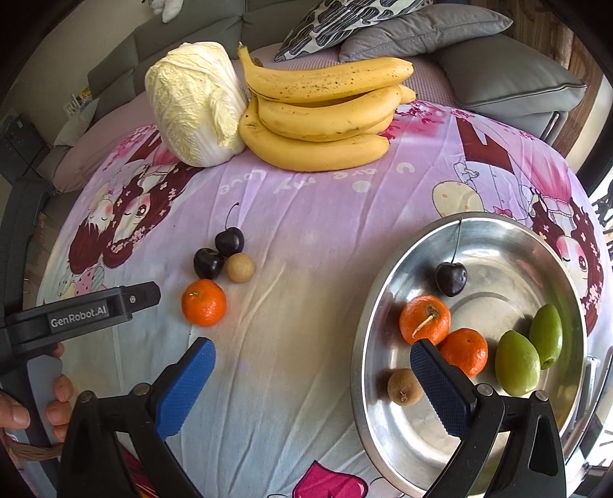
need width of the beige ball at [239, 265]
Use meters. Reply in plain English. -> The real-world width of the beige ball at [239, 265] is close to 0.024 m.
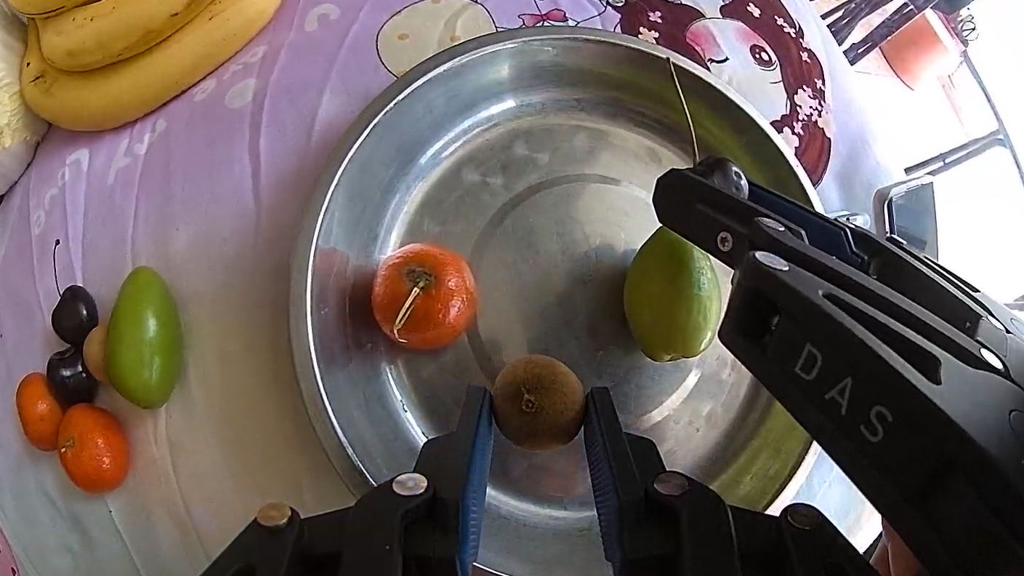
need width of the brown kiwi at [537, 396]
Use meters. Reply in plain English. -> The real-world width of the brown kiwi at [537, 396] is close to 0.024 m.
